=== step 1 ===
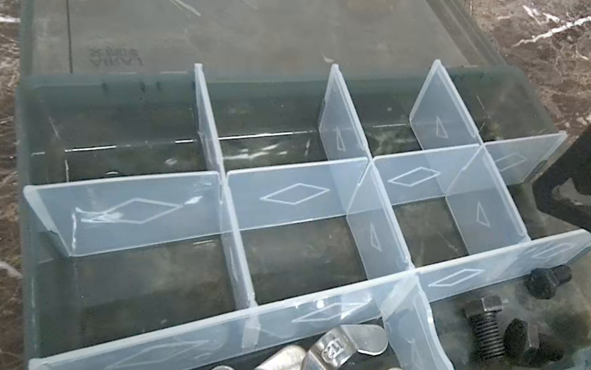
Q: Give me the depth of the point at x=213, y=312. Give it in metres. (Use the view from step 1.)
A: 0.246
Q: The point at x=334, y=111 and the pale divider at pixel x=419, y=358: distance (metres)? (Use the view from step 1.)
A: 0.141
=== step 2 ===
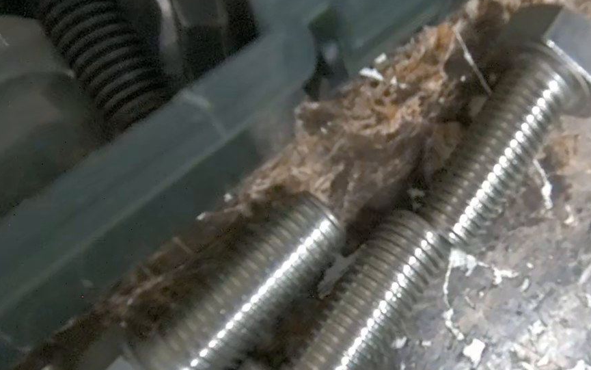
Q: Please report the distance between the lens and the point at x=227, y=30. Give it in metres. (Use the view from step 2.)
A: 0.088
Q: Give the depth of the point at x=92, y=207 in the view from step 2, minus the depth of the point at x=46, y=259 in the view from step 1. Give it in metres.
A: -0.160
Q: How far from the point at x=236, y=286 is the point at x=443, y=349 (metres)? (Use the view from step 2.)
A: 0.049
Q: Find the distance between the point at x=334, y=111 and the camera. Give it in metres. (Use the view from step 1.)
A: 0.280
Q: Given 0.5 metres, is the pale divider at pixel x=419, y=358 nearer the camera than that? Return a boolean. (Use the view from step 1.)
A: true
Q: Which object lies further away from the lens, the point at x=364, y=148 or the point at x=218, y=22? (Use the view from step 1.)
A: point at x=218, y=22
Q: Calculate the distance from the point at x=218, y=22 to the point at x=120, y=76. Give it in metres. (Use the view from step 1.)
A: 0.119
